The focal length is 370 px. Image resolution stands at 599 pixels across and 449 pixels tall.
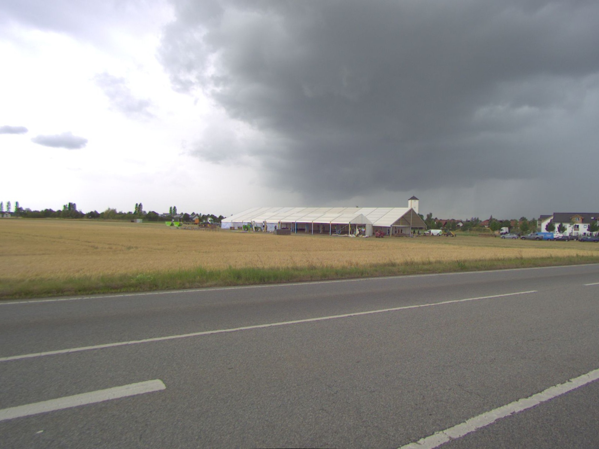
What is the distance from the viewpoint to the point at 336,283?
10.2 metres

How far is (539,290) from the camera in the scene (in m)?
9.57

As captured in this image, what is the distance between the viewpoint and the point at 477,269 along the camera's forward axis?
14.3m

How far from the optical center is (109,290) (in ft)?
27.4

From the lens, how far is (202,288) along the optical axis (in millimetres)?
8787

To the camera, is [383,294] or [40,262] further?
[40,262]

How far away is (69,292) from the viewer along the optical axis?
8.09 metres

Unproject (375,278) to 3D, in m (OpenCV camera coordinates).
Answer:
(2.37, 1.61, 11.48)

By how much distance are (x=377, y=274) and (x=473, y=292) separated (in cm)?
362

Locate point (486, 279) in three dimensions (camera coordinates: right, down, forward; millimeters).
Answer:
(5854, 1660, 11571)

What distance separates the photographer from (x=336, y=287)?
9.47 metres

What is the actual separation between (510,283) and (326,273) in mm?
5414

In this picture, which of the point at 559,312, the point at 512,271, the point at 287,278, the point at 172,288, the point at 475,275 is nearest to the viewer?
the point at 559,312

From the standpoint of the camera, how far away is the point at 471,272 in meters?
13.4

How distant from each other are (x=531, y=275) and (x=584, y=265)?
731cm

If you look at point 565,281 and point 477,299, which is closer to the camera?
point 477,299

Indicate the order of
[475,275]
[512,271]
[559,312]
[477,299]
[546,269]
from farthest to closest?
[546,269] > [512,271] > [475,275] > [477,299] > [559,312]

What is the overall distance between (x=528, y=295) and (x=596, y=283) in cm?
405

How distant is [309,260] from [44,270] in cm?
953

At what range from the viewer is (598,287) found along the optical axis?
33.7 feet

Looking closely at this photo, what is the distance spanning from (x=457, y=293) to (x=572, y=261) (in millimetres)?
15253

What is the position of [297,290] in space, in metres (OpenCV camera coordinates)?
(-0.06, 1.54, 8.90)

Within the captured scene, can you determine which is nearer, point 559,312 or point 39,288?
point 559,312
